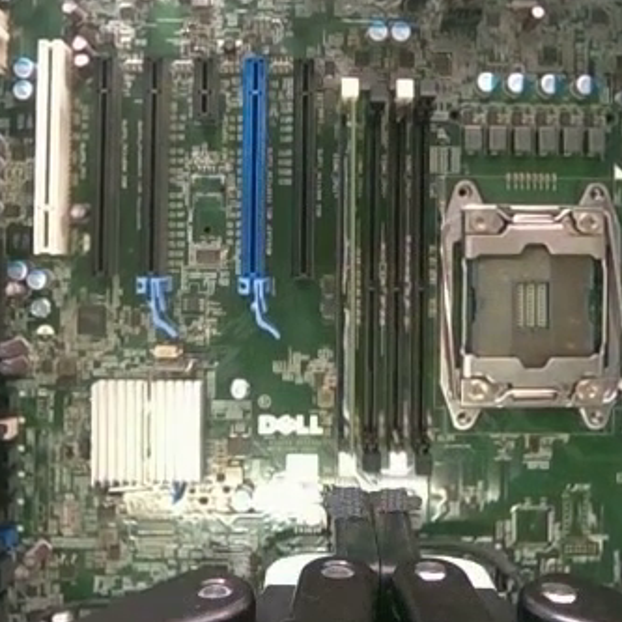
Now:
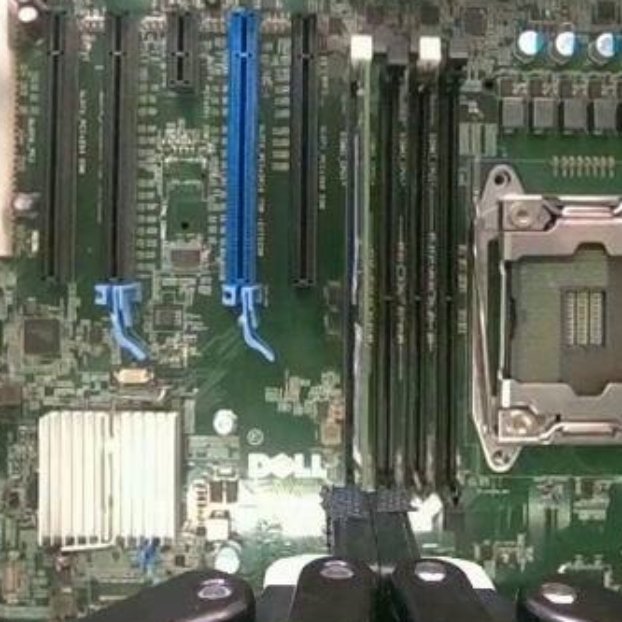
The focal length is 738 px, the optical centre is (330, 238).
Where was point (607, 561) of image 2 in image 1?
[551, 503]
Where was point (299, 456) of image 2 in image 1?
[300, 417]
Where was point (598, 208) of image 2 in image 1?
[542, 215]
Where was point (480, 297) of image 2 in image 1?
[447, 288]
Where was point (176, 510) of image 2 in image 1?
[201, 460]
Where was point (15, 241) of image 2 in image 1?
[70, 243]
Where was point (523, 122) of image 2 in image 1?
[482, 145]
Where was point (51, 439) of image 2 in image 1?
[100, 402]
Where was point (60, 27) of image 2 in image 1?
[108, 70]
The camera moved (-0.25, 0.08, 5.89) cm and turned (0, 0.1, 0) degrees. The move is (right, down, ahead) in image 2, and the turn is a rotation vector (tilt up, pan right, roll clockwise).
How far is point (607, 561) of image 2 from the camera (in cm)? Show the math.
Same point in image 1: (551, 503)
Lens distortion: small
With the camera's turn undone = (551, 503) rotated by (0, -0.1, 0) degrees = (550, 503)
Parallax in y = 503 - 561 = -58 px
Pixels from centre = 503 - 238 = 265 px
Depth = (focal length * move down - pixels from centre * move ahead) / parallax = (738 * 0.08 - 265 * 5.89) / (-58) = (59.04 - 1560.85) / (-58) = -1501.81 / (-58) = 25.9 cm
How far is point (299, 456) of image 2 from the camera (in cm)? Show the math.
Same point in image 1: (300, 417)
Lens distortion: small
With the camera's turn undone = (300, 417) rotated by (0, -0.1, 0) degrees = (299, 417)
Parallax in y = 417 - 456 = -39 px
Pixels from centre = 417 - 238 = 179 px
Depth = (focal length * move down - pixels from centre * move ahead) / parallax = (738 * 0.08 - 179 * 5.89) / (-39) = (59.04 - 1054.31) / (-39) = -995.27 / (-39) = 25.5 cm
